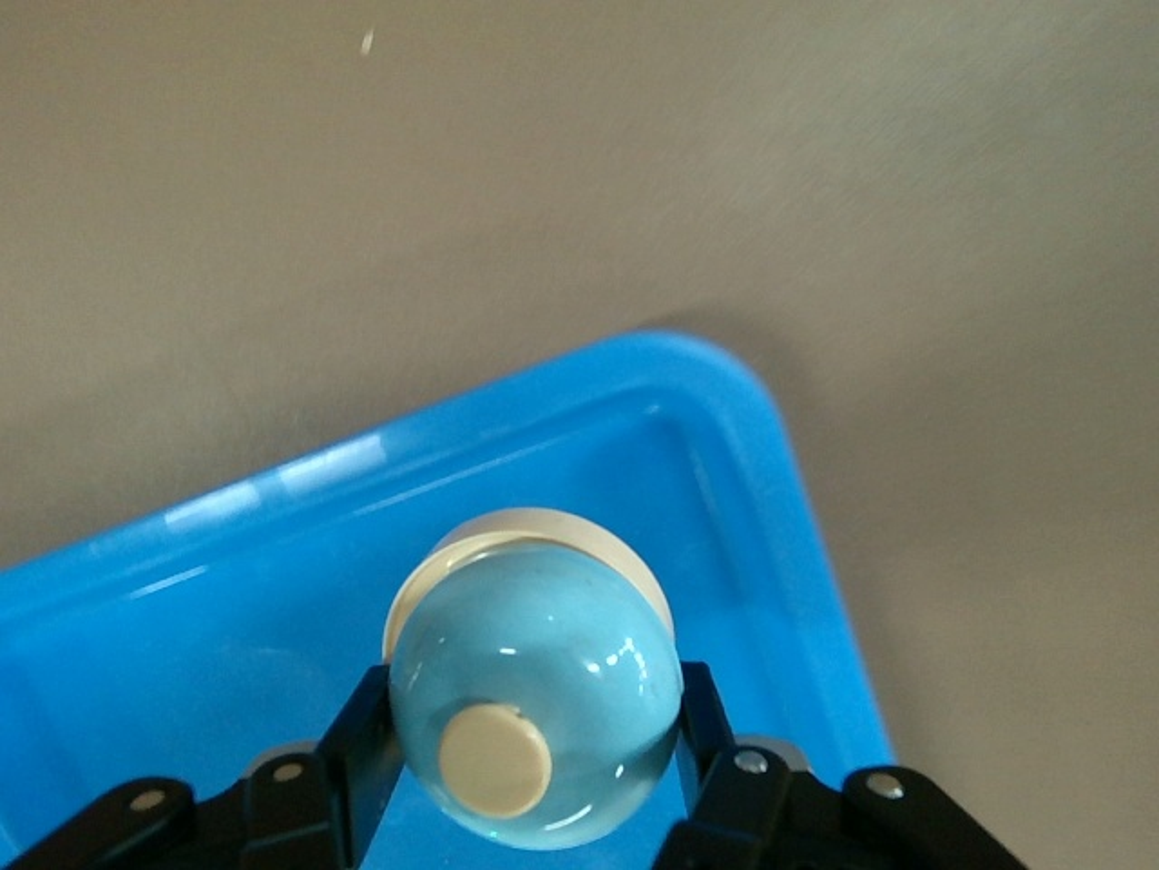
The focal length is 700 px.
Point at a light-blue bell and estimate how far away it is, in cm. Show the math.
Position in the image: (536, 698)
Edge pixels: (392, 703), (678, 655)
Span in the image = sqrt((678 - 392)^2 + (703 - 655)^2) = 290 px
True span: about 5.4 cm
Distance = focal length * true span / span in the image = 700 * 5.4 / 290 = 13.0 cm
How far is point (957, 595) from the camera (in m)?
0.215
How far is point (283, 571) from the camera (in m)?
0.227
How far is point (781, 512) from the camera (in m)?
0.184
